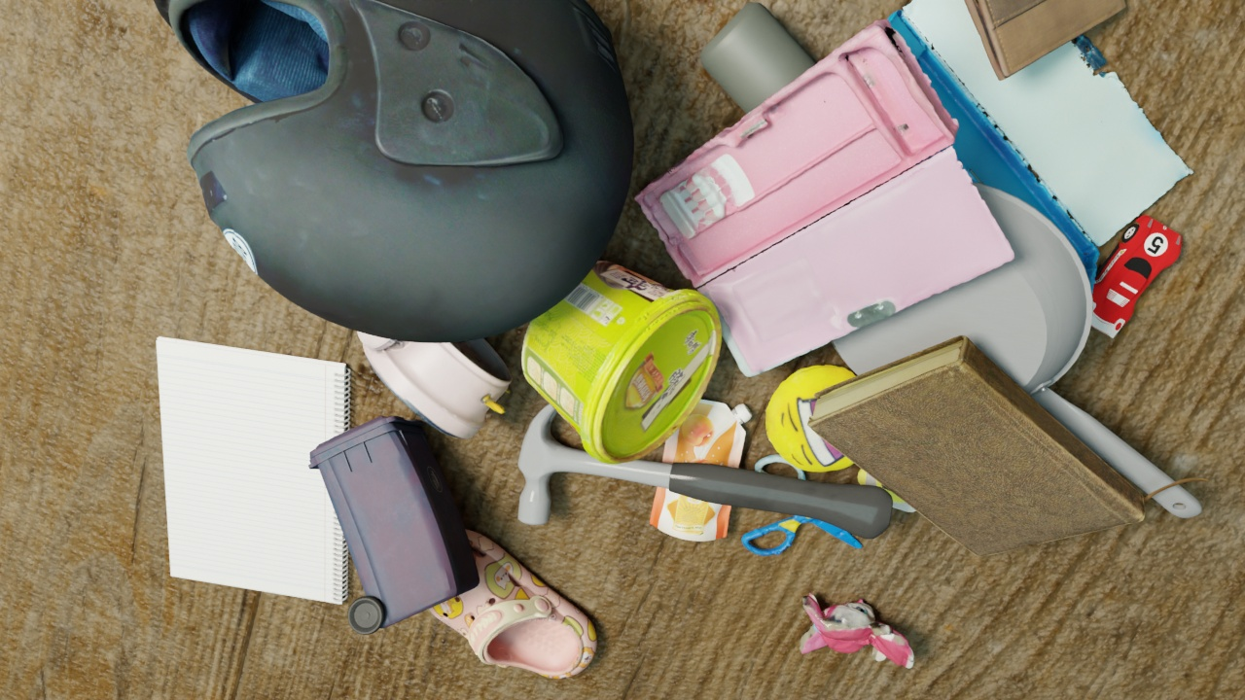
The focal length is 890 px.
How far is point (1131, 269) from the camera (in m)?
0.675
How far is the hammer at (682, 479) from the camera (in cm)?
74.2
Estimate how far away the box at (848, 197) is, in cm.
63.5
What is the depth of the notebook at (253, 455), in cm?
82.4
